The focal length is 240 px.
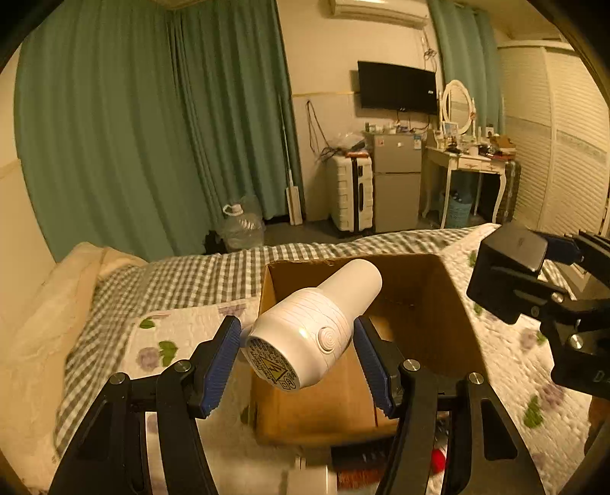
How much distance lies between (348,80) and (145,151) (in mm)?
1619

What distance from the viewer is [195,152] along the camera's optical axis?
1.77 meters

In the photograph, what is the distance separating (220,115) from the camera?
1.68 meters

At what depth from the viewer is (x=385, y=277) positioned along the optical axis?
290mm

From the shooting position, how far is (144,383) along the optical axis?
62 millimetres

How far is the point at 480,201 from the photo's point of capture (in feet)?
5.94

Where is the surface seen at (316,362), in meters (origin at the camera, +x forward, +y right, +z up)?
(0.087, 0.008, -0.040)

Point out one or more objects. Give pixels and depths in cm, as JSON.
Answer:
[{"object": "open cardboard box", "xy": [450, 305], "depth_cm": 23.3}, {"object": "white hair dryer", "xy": [317, 324], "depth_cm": 9.4}, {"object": "grey checked blanket", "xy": [198, 278], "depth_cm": 43.1}, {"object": "charger", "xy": [489, 287], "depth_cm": 9.2}]

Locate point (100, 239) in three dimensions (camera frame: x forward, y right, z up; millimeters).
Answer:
(820, -928, 102)

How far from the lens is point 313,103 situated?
1613mm

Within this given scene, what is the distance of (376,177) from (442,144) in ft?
2.34

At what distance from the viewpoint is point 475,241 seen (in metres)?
0.37

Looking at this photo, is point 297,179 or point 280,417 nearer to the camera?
point 280,417

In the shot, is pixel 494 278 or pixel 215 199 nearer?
pixel 494 278

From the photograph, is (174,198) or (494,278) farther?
(174,198)

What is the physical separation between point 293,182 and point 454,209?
1.43 meters

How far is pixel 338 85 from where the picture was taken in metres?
1.51

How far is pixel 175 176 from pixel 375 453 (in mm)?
1858
